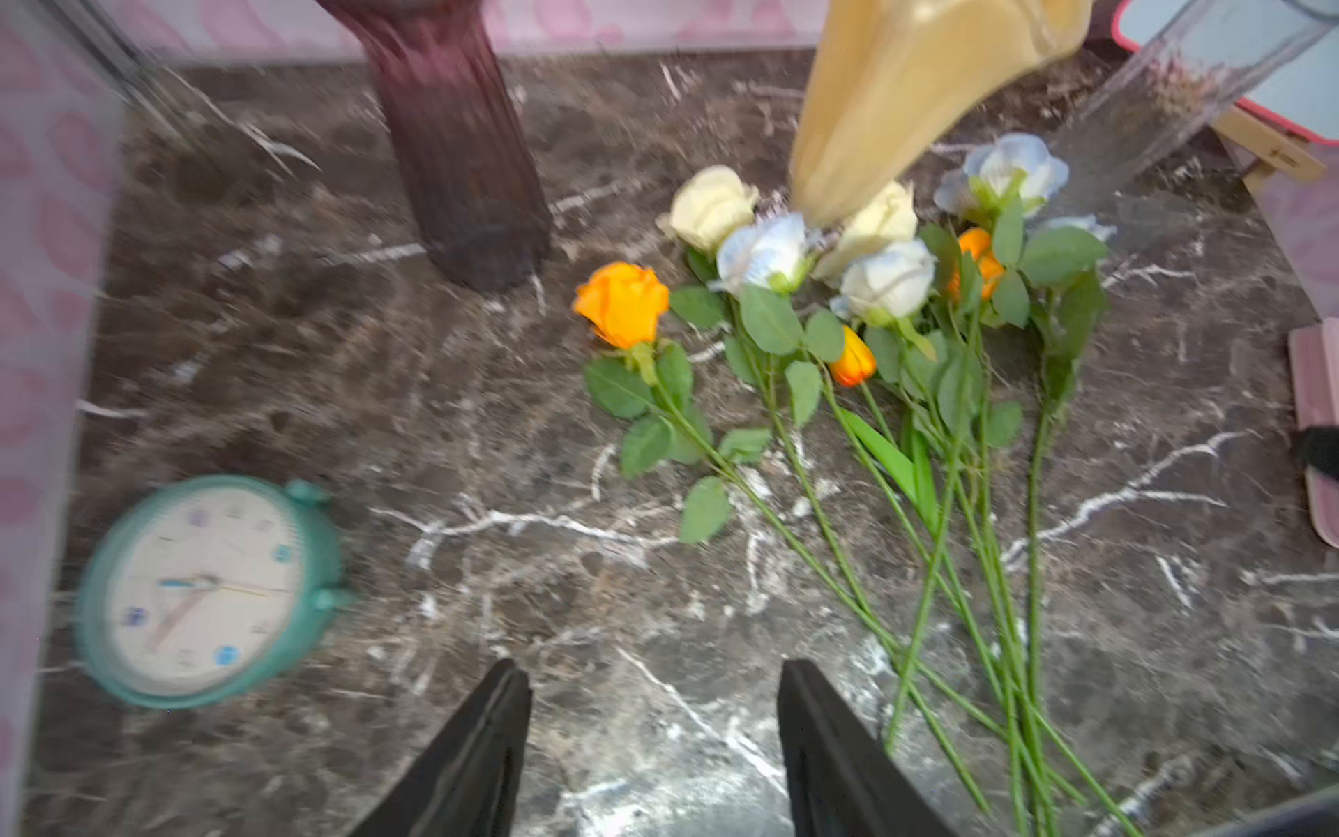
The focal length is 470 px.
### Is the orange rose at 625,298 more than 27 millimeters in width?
Yep

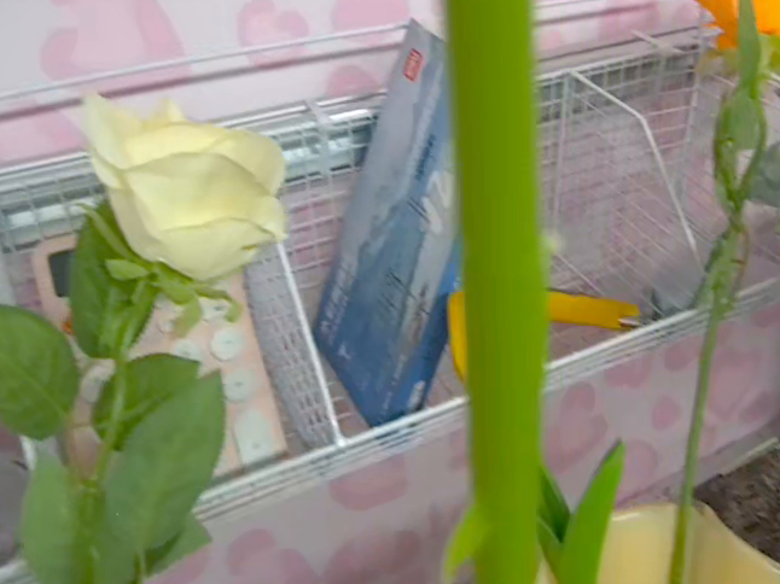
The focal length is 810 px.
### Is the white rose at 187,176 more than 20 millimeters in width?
Yep

